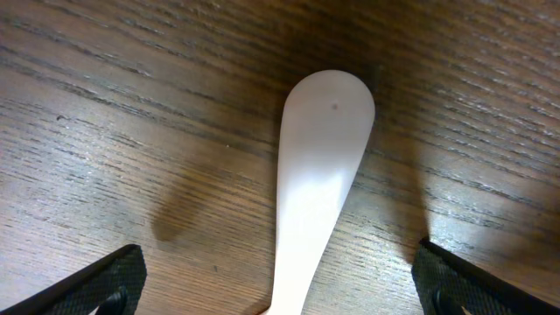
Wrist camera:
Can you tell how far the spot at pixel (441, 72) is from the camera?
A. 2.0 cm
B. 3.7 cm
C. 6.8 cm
C
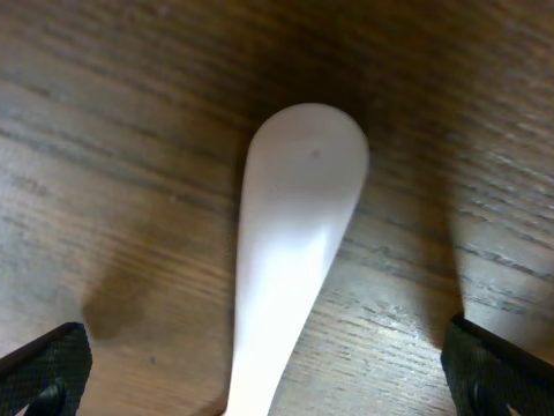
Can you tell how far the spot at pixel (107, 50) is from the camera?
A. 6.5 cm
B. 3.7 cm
A
